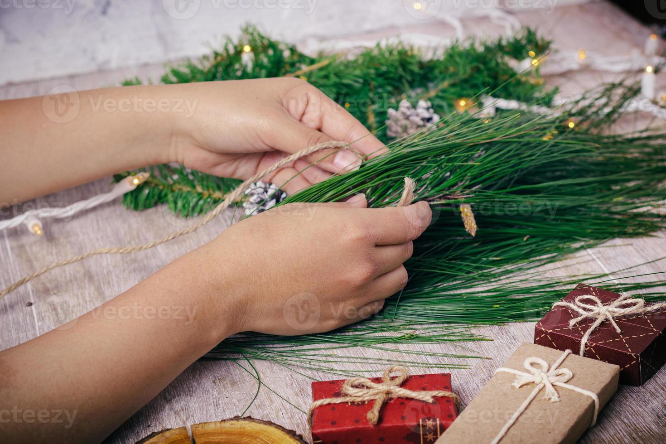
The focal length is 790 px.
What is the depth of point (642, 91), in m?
0.601
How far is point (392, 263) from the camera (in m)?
0.409
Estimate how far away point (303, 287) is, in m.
0.391
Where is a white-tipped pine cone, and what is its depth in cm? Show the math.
Position in the image: (409, 118)
Edges: (386, 127), (433, 110)
Apparent size = sqrt((433 - 386)**2 + (127 - 110)**2) = 50 px
True size ~ 3.3 cm
Depth = focal length * true size / apparent size = 790 * 3.3 / 50 = 52.1 cm
